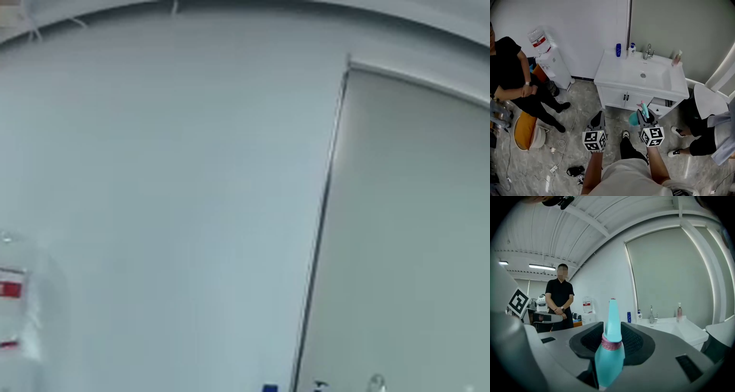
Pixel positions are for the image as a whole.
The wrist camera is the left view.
what is distance of the spot at pixel (224,46) to the camera
Report lengths in m. Tell me briefly.

The distance between the lens and the spot at pixel (224,46) is 1.536 metres.

what is distance of the spot at pixel (486,335) to the camera
Report lengths in m. Tell me briefly.

The distance between the lens and the spot at pixel (486,335) is 0.848 metres.

what is distance of the spot at pixel (477,341) to the camera
Report lengths in m. Tell me briefly.

The distance between the lens and the spot at pixel (477,341) is 0.847 metres.

what is distance of the spot at pixel (65,367) to the camera
Report lengths in m. Tell me briefly.

The distance between the lens and the spot at pixel (65,367) is 0.969 metres.

what is distance of the spot at pixel (398,58) to the camera
Report lengths in m. Tell me briefly.

The distance between the lens and the spot at pixel (398,58) is 1.443 metres.

what is distance of the spot at pixel (456,93) to the camera
Report lengths in m. Tell me briefly.

The distance between the lens and the spot at pixel (456,93) is 1.407 metres.

Does the spot at pixel (282,217) lie beyond 0.7 metres of the camera? (yes/no)

Yes.

